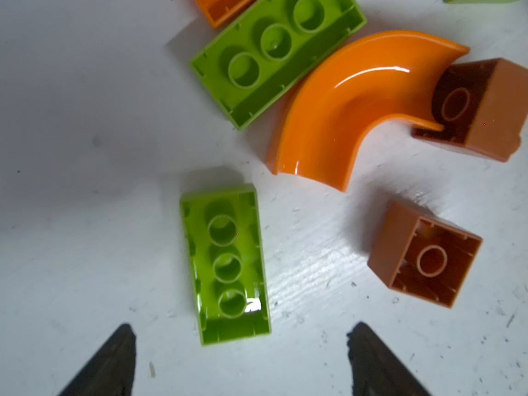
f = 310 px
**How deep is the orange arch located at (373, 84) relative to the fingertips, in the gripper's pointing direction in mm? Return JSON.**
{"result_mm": 67}

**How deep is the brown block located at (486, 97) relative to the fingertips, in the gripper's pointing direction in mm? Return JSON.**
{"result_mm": 47}

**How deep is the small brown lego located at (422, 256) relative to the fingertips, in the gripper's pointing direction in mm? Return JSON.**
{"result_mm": 43}

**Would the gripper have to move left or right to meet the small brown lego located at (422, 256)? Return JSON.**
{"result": "right"}

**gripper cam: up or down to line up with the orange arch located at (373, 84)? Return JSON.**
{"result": "up"}

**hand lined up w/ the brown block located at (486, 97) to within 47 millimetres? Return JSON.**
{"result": false}

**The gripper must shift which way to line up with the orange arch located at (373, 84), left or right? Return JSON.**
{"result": "right"}

